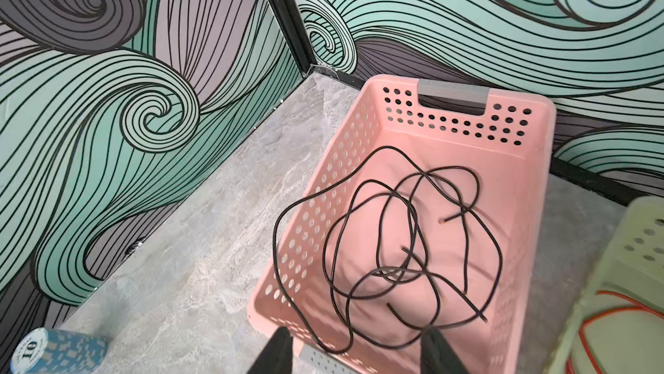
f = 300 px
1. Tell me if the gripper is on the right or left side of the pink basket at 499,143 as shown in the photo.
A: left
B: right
A
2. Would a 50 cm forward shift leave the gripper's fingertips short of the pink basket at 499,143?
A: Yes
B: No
B
